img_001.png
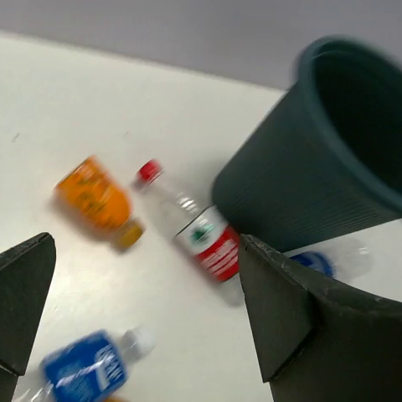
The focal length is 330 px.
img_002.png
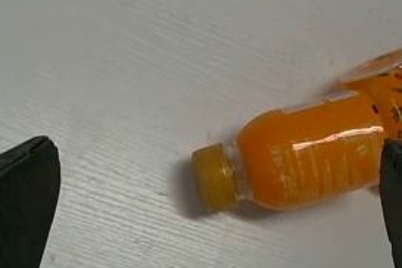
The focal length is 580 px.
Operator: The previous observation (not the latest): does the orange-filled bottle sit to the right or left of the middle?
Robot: left
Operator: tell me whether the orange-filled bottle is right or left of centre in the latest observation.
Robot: right
